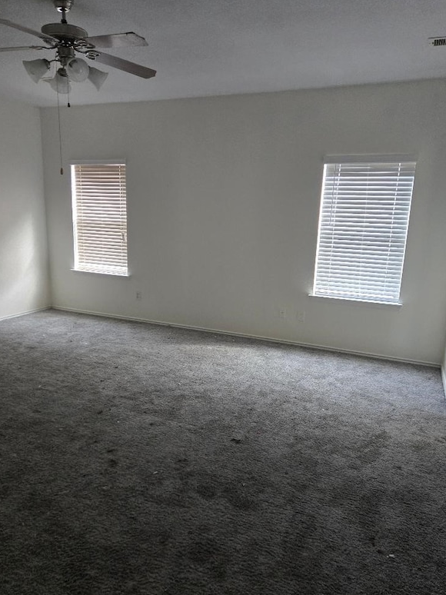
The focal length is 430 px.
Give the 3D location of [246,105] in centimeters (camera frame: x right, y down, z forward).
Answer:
(24, -195, 444)

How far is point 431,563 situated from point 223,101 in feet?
14.0

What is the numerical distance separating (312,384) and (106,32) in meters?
3.05

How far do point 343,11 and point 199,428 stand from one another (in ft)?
8.70

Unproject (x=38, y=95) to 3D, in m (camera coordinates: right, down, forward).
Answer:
(-2.04, -2.22, 4.78)

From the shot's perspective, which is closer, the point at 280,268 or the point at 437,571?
the point at 437,571

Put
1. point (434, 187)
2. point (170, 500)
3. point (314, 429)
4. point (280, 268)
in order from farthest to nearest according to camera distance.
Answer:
point (280, 268), point (434, 187), point (314, 429), point (170, 500)

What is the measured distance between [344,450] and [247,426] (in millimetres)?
641

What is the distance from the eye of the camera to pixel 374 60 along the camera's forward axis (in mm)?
3312

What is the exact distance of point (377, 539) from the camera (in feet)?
6.32

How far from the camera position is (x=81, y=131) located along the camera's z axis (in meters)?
5.30

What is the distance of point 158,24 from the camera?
9.10ft

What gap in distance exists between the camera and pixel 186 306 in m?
5.13

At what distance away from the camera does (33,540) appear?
184 centimetres

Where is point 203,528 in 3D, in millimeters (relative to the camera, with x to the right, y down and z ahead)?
(-90, 1054, 1947)

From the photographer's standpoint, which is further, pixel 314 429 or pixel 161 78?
pixel 161 78

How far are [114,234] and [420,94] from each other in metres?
3.57

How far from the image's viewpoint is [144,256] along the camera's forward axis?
5.22m

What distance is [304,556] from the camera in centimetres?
181

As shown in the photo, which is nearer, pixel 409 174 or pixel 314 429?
pixel 314 429

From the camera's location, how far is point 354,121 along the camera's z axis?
161 inches

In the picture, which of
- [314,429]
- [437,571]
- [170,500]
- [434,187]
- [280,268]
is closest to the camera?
[437,571]

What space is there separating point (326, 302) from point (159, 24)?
285 centimetres
